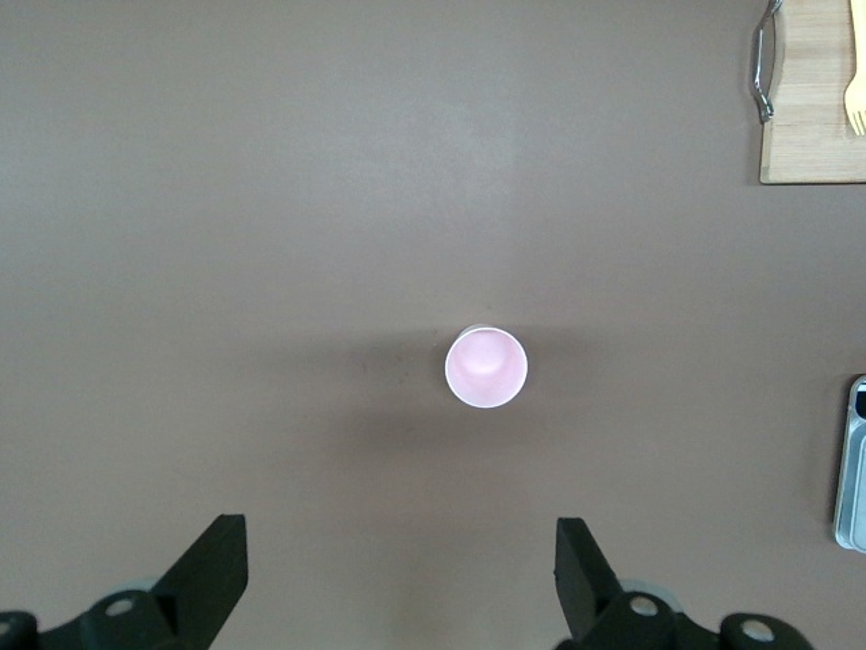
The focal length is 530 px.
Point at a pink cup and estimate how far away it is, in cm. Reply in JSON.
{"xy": [485, 362], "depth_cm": 56.0}
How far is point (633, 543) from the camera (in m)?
0.62
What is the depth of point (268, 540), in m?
0.62
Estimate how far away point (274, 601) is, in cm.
63.6
